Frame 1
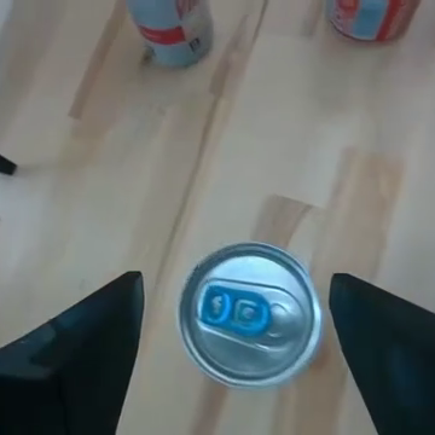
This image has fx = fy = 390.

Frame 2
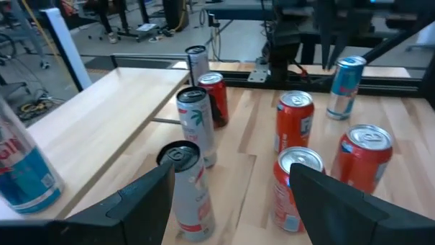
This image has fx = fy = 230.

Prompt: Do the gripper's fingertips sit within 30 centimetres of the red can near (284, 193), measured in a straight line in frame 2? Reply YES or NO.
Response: YES.

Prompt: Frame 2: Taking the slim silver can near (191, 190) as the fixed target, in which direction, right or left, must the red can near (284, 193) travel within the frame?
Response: Left.

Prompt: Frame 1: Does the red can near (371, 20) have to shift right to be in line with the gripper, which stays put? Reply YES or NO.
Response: NO.

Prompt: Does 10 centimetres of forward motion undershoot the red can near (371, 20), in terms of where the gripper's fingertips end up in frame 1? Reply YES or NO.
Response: YES.

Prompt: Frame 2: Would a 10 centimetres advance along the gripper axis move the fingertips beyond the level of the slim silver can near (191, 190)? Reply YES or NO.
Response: NO.

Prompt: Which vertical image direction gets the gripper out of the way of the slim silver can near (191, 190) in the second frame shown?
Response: Up.

